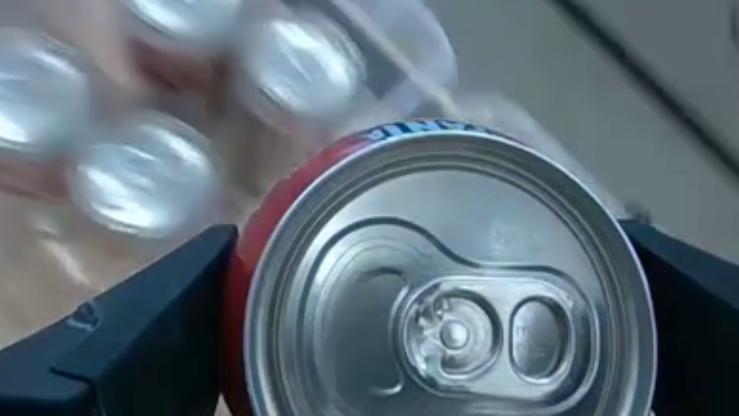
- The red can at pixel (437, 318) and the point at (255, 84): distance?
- 23.8 cm
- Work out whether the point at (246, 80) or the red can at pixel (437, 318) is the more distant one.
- The point at (246, 80)
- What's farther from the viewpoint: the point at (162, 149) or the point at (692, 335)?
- The point at (162, 149)
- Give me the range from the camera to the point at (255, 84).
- 30.3 cm
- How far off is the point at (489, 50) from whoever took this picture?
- 139.7 cm
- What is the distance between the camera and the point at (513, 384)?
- 8.7 cm
